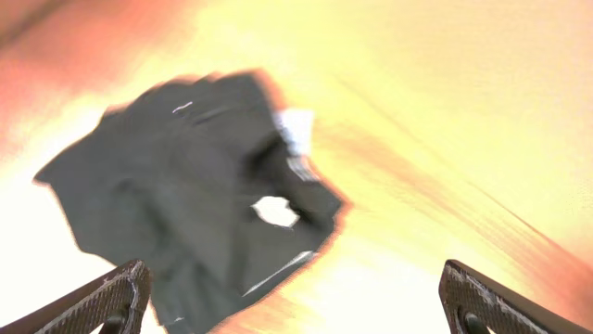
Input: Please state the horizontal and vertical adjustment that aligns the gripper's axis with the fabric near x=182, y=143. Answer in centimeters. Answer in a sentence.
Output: In the gripper's frame, pointing the fingers straight at the fabric near x=182, y=143 calls for a shift of 9.7 cm to the left and 2.1 cm down.
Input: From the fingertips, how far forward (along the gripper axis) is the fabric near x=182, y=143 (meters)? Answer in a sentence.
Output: The forward distance from the fingertips along the gripper's axis to the fabric near x=182, y=143 is 0.167 m.
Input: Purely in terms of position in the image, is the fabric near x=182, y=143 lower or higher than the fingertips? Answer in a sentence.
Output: The fabric near x=182, y=143 is higher in the image.
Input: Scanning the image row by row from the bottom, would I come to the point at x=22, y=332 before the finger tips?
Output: Yes.
